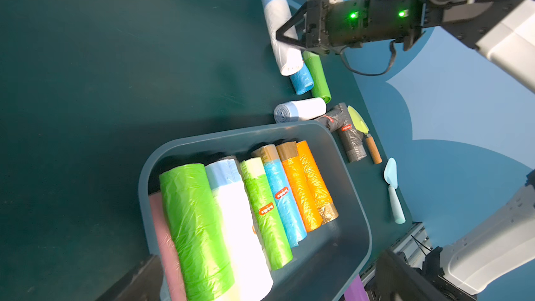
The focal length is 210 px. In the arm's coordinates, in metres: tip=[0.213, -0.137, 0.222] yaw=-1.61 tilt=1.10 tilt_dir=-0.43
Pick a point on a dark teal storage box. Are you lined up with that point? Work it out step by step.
Dark teal storage box: pixel (345, 246)
Going straight down, the gripper lands at: (175, 259)
Offset right in the picture ≈ 0.311 m
Offset up in the picture ≈ 0.019 m
Picture right, in the arm's axes = (cos(yaw), sin(yaw)) = (cos(-1.61), sin(-1.61)) = (-0.039, -0.999)
Picture up, in the arm's axes = (-sin(yaw), cos(yaw)) = (0.999, -0.039)
Move = offset right × picture right + offset up × picture up = 0.311 × (-0.039, -0.999) + 0.019 × (0.999, -0.039) = (0.007, -0.311) m
Goal = tip + move = (0.213, -0.137) + (0.007, -0.311) = (0.220, -0.448) m
Distance to move = √(0.007² + (-0.311)²) = 0.311 m
Lined up (within 0.02 m)? 0.311 ≥ 0.02, so no
